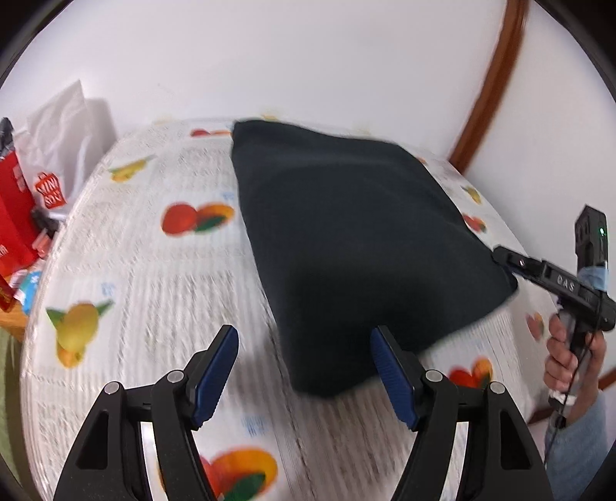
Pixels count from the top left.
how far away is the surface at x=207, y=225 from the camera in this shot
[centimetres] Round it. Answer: 24 centimetres or so.
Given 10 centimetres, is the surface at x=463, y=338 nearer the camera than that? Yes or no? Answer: No
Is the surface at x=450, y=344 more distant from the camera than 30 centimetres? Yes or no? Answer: No
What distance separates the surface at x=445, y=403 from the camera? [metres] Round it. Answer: Roughly 0.06 metres from the viewpoint.
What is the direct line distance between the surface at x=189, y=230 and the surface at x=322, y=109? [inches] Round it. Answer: Roughly 18 inches in a straight line.
